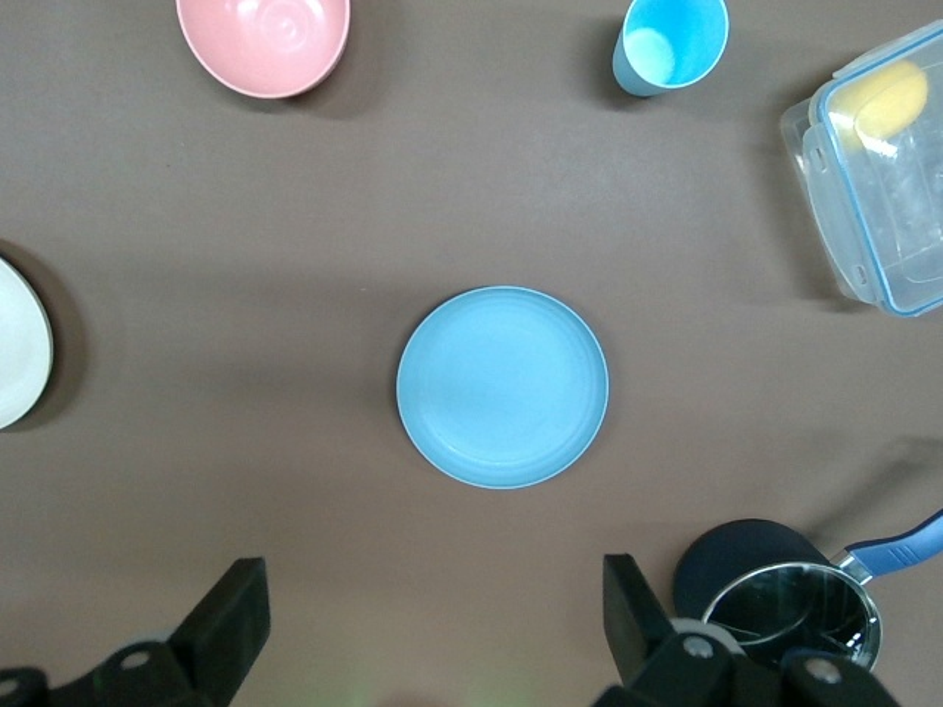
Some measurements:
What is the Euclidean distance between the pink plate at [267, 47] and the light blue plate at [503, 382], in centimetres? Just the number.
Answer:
36.5
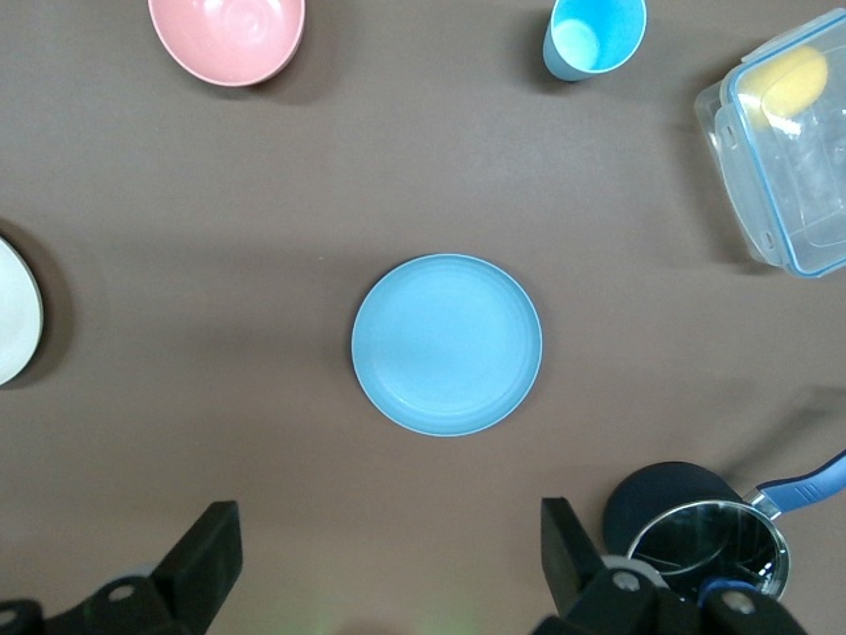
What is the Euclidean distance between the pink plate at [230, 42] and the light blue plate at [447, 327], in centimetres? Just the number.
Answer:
35.2
